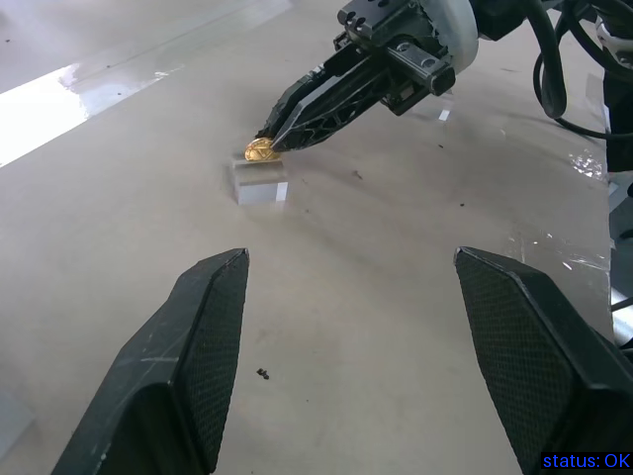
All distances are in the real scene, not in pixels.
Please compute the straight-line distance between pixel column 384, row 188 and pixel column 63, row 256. roughly 17 cm
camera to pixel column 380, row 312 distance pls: roughly 18 cm
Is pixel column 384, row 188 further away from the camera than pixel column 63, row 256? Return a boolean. true
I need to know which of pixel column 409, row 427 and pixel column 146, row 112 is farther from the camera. pixel column 146, row 112
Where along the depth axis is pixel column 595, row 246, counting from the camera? roughly 24 cm
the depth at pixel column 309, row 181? roughly 23 cm
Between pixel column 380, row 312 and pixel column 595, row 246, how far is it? roughly 16 cm
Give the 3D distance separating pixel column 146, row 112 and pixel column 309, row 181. roughly 11 cm
